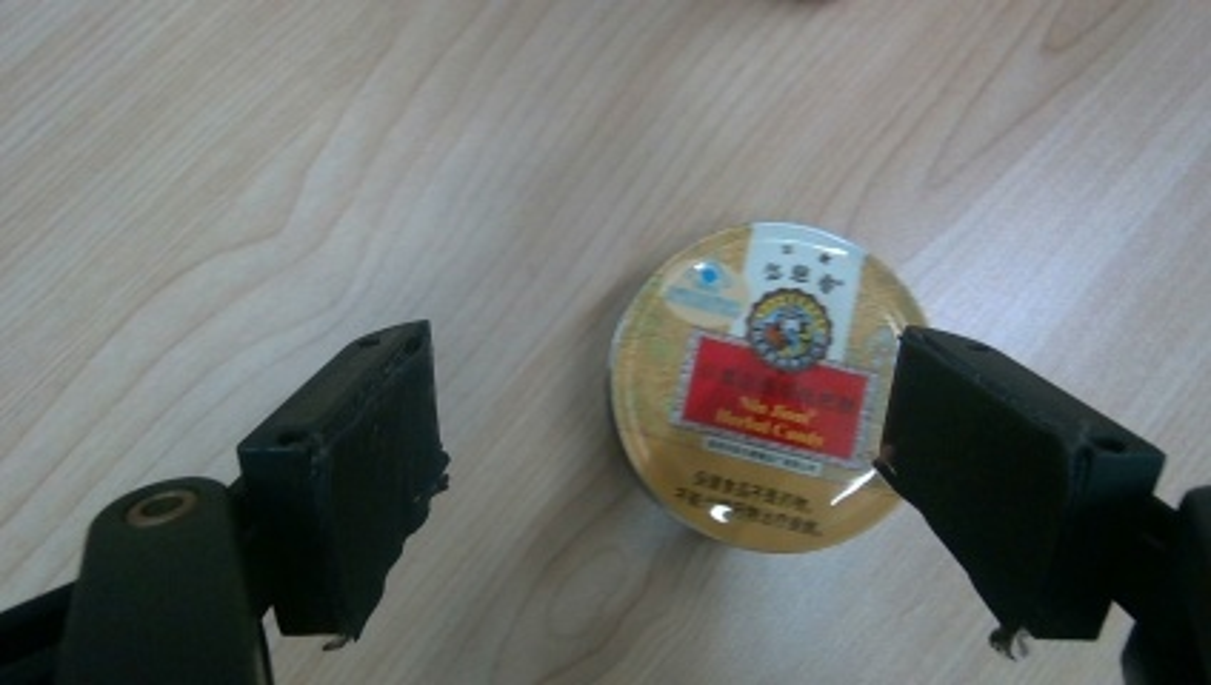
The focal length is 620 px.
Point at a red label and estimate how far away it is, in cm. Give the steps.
Position in the image: (789, 406)
Opposite edges: (689, 376), (861, 418)
Apparent span = sqrt((861 - 689)^2 + (418 - 376)^2) = 177 px
Real span ≈ 3.7 cm
Depth = focal length * real span / apparent span = 620 * 3.7 / 177 = 13.0 cm
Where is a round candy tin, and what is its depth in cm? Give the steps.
Position in the image: (766, 318)
Opposite edges: (738, 544), (784, 225)
Apparent span = sqrt((784 - 738)^2 + (544 - 225)^2) = 322 px
Real span ≈ 6.8 cm
Depth = focal length * real span / apparent span = 620 * 6.8 / 322 = 13.1 cm
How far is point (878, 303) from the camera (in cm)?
13.2
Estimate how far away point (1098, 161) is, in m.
0.16
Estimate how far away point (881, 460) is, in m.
0.10
